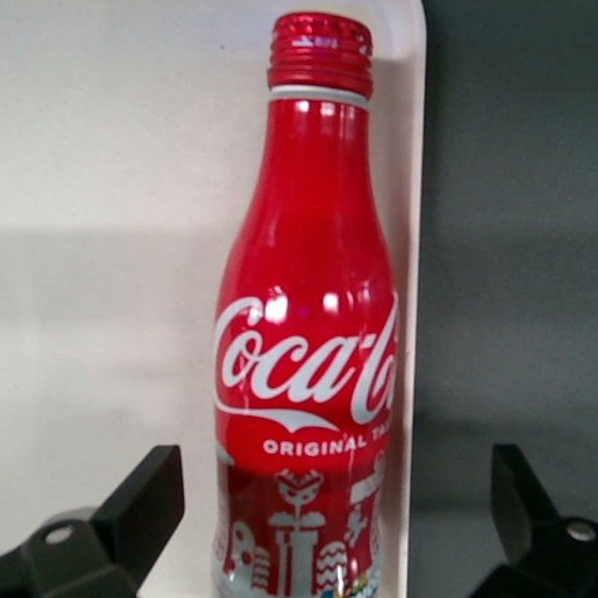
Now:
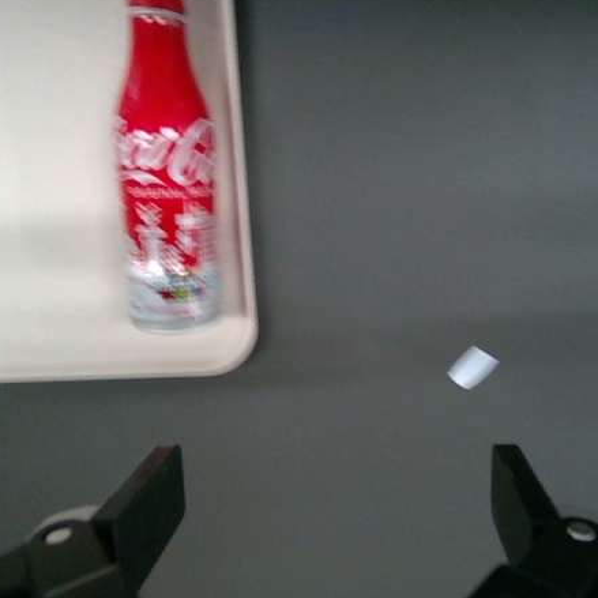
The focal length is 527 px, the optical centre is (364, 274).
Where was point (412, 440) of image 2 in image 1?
out of view
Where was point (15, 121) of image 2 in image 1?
[52, 273]
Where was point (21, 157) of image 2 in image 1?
[56, 331]
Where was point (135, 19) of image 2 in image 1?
[285, 106]
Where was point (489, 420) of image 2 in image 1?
out of view
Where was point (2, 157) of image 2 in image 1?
[24, 330]
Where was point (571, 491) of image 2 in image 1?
out of view
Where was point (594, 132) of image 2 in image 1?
out of view
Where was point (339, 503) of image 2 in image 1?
out of view
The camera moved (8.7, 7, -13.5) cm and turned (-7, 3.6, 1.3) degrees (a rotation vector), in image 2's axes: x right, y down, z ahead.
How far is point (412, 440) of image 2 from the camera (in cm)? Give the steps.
Same point in image 1: out of view, so can't triangulate
Estimated depth: about 37.6 cm
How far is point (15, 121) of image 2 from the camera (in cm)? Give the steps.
Same point in image 1: (52, 273)
Lens distortion: small
Without the rotation = (52, 273) rotated by (7, -3.6, -1.3) degrees = (2, 215)
Parallax in y = 215 - 121 = 94 px
Pixels from centre = 215 - 274 = -59 px
Depth = (focal length * move down - pixels from centre * move ahead) / parallax = (527 * 7 - (-59) * (-13.5)) / 94 = (3689 - 796.5) / 94 = 2892.5 / 94 = 30.8 cm
